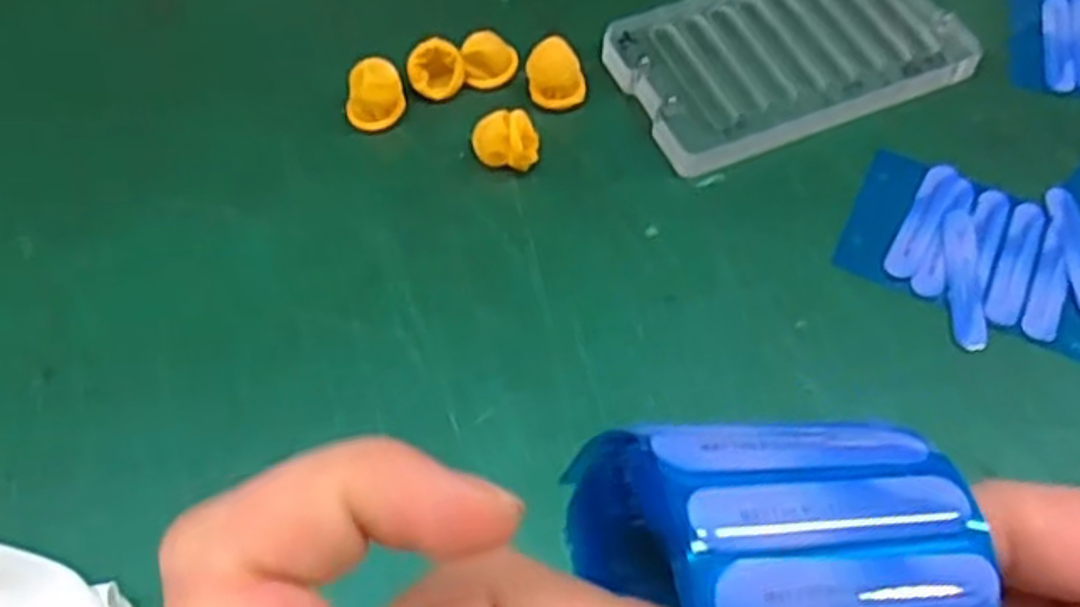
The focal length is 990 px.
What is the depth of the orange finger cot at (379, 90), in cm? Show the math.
Endpoints: (373, 56), (373, 133)
Real size ≈ 2.7 cm
Apparent size = 133 − 56 = 77 px
Distance = focal length × real size ÷ apparent size = 990 × 2.7 ÷ 77 = 34.7 cm
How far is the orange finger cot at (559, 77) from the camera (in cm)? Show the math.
Endpoints: (555, 35), (555, 111)
Real size ≈ 2.7 cm
Apparent size = 111 − 35 = 76 px
Distance = focal length × real size ÷ apparent size = 990 × 2.7 ÷ 76 = 35.2 cm
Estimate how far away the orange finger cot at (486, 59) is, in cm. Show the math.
Endpoints: (487, 29), (487, 90)
Real size ≈ 2.2 cm
Apparent size = 90 − 29 = 61 px
Distance = focal length × real size ÷ apparent size = 990 × 2.2 ÷ 61 = 35.7 cm
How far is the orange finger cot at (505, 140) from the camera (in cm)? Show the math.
Endpoints: (470, 141), (540, 141)
Real size ≈ 2.4 cm
Apparent size = 540 − 470 = 70 px
Distance = focal length × real size ÷ apparent size = 990 × 2.4 ÷ 70 = 33.9 cm
